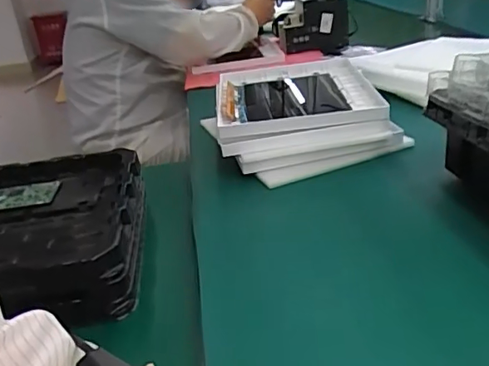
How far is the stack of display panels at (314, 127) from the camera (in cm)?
93.3
